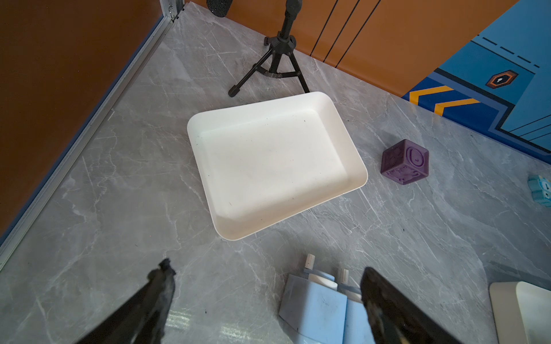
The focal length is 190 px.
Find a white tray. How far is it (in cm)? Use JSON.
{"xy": [278, 158], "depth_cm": 35.1}
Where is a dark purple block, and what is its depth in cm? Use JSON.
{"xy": [404, 165], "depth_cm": 35.7}
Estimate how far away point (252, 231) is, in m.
0.274
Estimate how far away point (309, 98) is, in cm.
38.4
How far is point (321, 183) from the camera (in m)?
0.356
